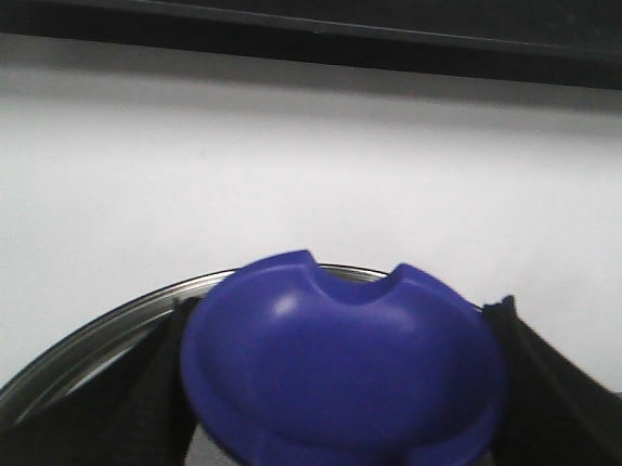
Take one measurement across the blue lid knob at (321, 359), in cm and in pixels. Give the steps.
Physical size ≈ 5.7 cm
Opposite edges: (181, 359), (502, 359)
Apparent size = 502 - 181 = 321 px
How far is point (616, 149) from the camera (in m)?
0.438
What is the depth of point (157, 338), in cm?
9.3
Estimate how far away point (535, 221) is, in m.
0.445
